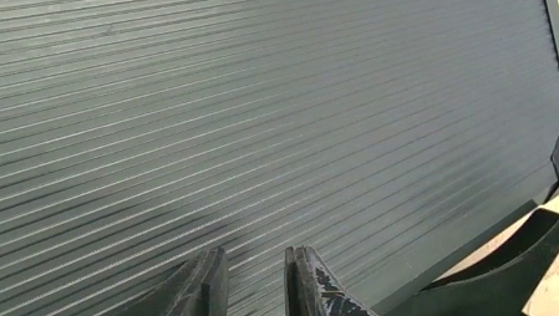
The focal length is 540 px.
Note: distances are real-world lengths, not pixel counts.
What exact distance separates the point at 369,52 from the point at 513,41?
0.099m

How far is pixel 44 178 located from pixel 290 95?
0.261 feet

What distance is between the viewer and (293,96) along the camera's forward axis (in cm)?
17.4

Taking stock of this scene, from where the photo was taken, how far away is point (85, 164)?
134 mm

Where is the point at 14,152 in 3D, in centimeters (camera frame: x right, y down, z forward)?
(-6.2, -0.1, 12.4)

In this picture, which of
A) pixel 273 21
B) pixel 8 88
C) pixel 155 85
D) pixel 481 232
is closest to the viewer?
pixel 8 88

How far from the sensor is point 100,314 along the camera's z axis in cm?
13.3

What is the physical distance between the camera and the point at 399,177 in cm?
20.0

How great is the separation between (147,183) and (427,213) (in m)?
0.114

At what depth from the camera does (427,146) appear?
0.692ft

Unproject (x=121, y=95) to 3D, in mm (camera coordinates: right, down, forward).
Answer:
(-41, -16, 141)

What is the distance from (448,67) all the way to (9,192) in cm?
17.2

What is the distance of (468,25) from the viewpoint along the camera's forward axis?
233mm

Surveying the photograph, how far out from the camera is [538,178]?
256mm

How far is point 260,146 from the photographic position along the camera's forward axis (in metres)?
0.165

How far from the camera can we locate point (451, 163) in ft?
0.716

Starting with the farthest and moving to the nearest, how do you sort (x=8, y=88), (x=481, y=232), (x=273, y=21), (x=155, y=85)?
(x=481, y=232) → (x=273, y=21) → (x=155, y=85) → (x=8, y=88)

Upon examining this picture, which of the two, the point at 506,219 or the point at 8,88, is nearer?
the point at 8,88

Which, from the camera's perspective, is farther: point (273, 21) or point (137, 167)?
point (273, 21)

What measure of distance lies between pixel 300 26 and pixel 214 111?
0.045 m

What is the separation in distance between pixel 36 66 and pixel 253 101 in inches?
2.44

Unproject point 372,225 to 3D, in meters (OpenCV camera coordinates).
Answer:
(0.033, 0.024, 0.189)

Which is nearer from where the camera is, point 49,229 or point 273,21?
point 49,229
